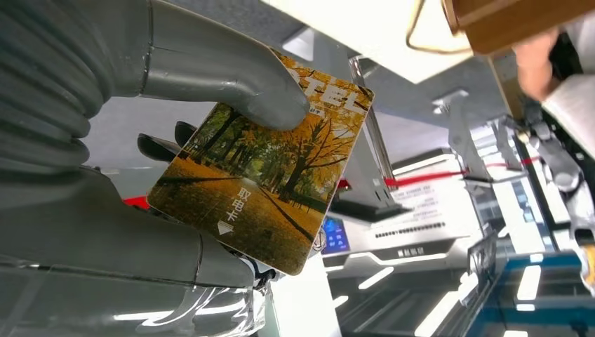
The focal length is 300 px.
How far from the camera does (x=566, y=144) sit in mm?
1481

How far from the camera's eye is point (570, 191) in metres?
1.466

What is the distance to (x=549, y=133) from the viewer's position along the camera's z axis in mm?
1529

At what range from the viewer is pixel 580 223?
4.729ft

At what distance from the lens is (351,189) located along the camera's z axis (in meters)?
1.417
